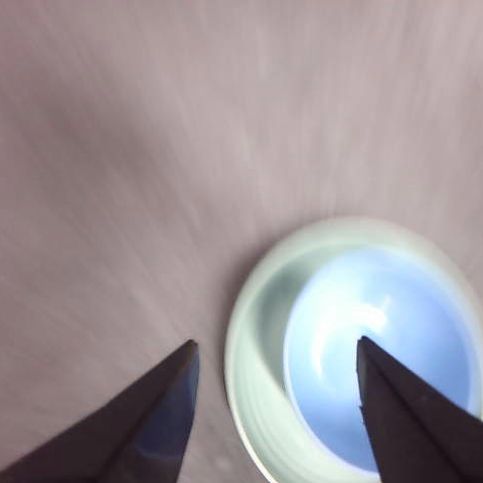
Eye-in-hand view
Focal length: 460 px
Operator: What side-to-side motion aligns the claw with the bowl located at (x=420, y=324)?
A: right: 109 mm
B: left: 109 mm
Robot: A: right: 109 mm
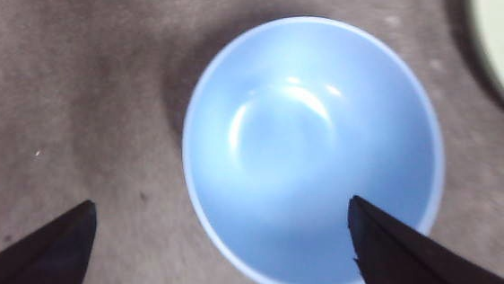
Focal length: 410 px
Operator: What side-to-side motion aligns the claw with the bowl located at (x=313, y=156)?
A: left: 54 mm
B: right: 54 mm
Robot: B: right: 54 mm
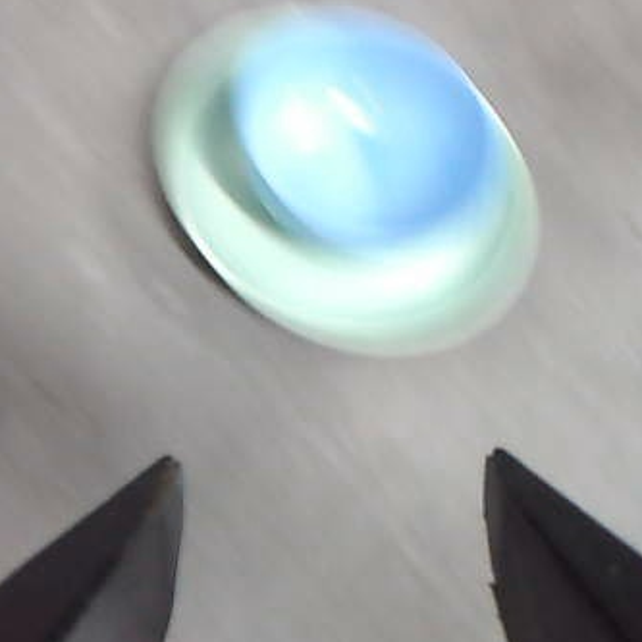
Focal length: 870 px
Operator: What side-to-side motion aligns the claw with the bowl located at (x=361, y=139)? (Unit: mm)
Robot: right: 13 mm
